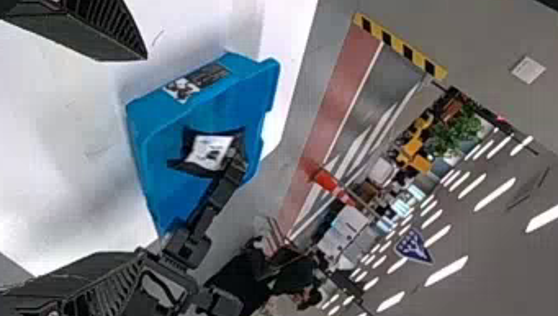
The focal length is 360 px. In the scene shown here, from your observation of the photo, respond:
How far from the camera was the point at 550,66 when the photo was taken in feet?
6.515

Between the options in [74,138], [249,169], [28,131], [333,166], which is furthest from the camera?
[333,166]

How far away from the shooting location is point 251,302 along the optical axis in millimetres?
4497

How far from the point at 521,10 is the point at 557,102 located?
57.3 cm

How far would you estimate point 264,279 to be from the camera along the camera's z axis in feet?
14.663

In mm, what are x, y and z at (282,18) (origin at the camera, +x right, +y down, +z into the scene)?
(5, -227, 574)

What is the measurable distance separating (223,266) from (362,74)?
3016 millimetres

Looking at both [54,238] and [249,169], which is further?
[249,169]

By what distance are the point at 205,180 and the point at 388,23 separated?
2258mm

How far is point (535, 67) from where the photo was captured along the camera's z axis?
6.683 ft

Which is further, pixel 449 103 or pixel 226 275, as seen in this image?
pixel 449 103

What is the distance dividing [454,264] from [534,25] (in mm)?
4563

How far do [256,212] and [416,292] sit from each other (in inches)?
138.83

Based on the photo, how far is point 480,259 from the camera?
16.452ft

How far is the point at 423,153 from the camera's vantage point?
28.415ft

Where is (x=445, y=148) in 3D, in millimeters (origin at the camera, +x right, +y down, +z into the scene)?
(4031, -237, 8614)

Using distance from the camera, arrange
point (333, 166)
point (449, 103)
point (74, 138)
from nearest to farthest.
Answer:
point (74, 138) < point (333, 166) < point (449, 103)

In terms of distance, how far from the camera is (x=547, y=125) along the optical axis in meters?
2.159

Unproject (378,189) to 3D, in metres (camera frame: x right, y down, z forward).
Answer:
(2.385, 0.747, 8.536)

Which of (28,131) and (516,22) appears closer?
(28,131)

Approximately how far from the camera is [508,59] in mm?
2116

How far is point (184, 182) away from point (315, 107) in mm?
2863

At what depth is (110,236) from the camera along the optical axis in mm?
613
